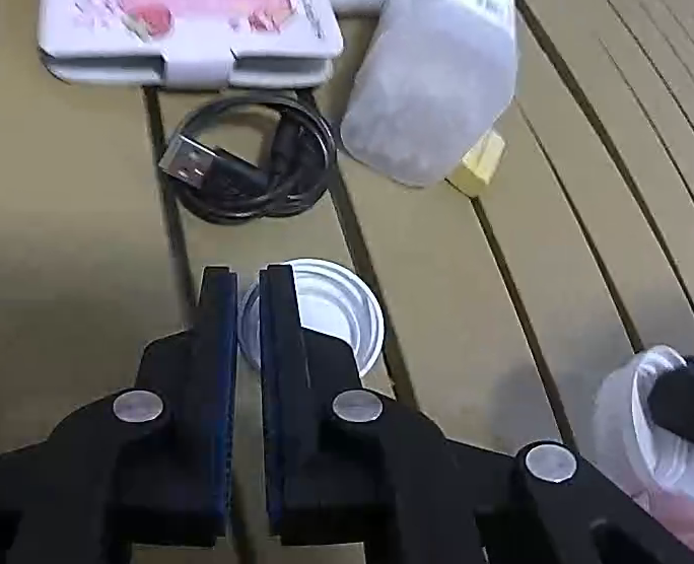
Range to the surface at (220, 352), in centimetres?
9.7 cm.

Range to the surface at (357, 462), in centimetres?
8.1 cm.

Range to the surface at (576, 290), in centimetres?
24.0 cm.

Range to the surface at (582, 341), in centimetres?
22.9 cm.

Range to the surface at (195, 488), in centimetres?
7.2 cm.

Range to the surface at (452, 151), in centimetres?
20.7 cm.

Tell me the distance from the camera to the surface at (327, 533). Report lengths in centimetres.
7.7 cm.

Checking: how far is the surface at (582, 341) from the surface at (357, 462), in centimetres?
17.2 cm.

